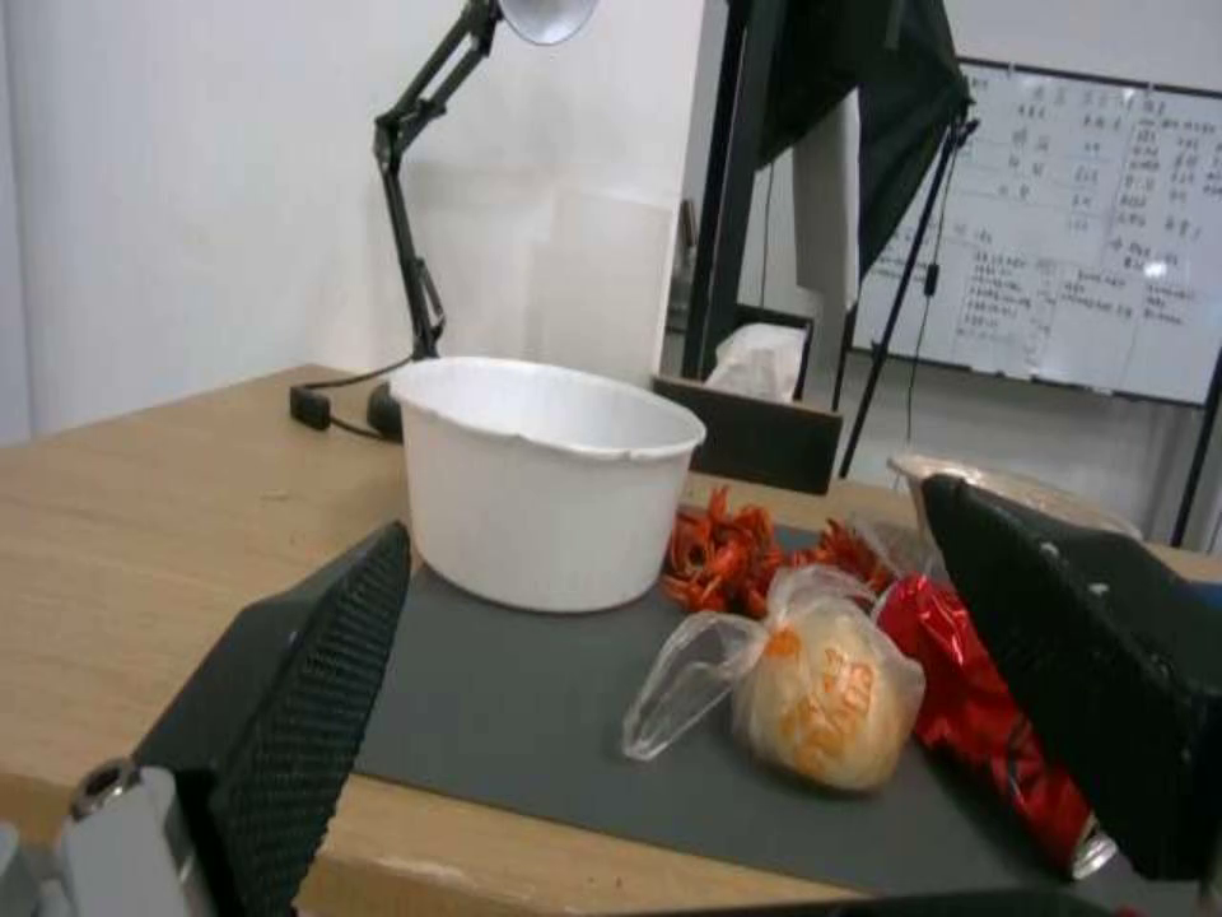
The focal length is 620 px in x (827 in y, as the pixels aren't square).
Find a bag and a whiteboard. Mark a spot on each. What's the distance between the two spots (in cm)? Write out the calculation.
Bag: at (825, 689), depth ≈ 27.8 cm
Whiteboard: at (1080, 259), depth ≈ 240.4 cm
Gap in the image plane ≈ 188.0 cm
Depth gap = 240.4 − 27.8 = 212.6 cm
Distance = √(gap in the image plane² + depth gap²) = √(188.0² + 212.6²) = 283.8 cm
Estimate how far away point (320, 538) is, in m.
0.426
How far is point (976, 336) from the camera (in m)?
2.499
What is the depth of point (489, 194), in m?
0.807
